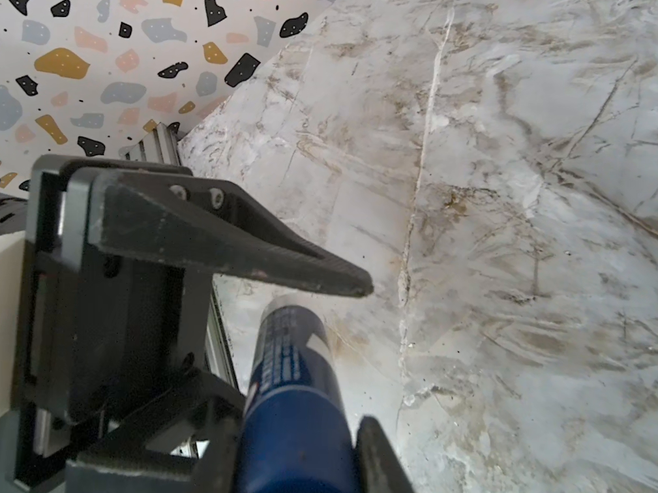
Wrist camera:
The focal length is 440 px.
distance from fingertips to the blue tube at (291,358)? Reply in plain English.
The Euclidean distance from the gripper fingertips to the blue tube at (291,358) is 2.1 centimeters.
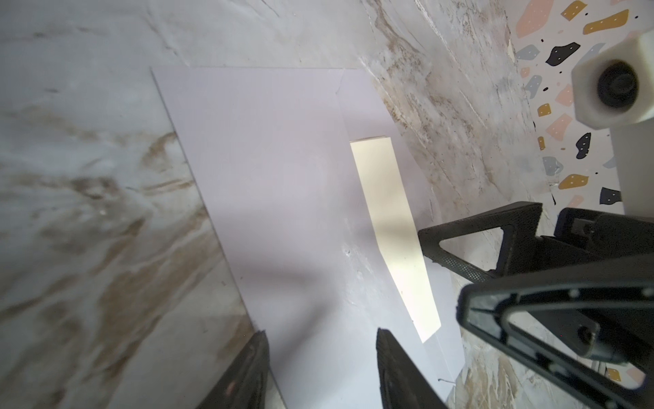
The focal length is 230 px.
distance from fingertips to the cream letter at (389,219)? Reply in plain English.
The Euclidean distance from the gripper fingertips to the cream letter is 9.0 centimeters.
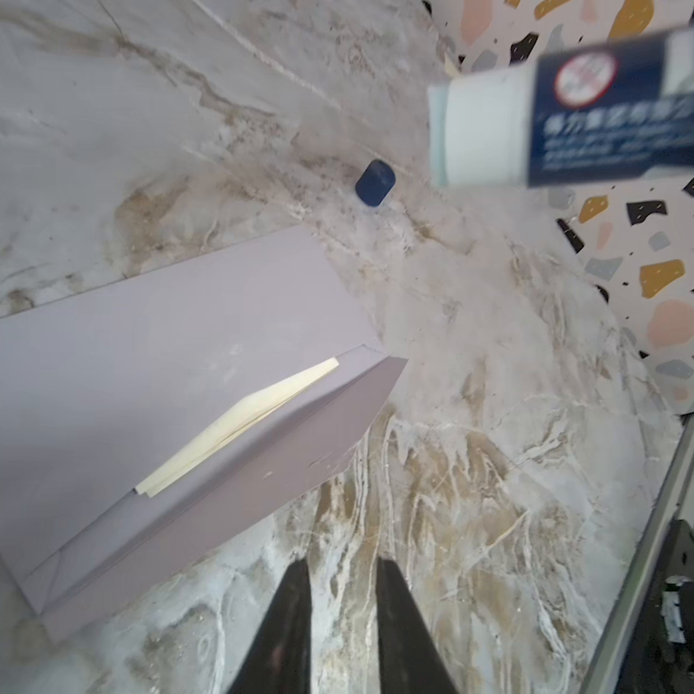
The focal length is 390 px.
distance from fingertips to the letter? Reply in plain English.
The Euclidean distance from the gripper fingertips to the letter is 12.9 centimeters.
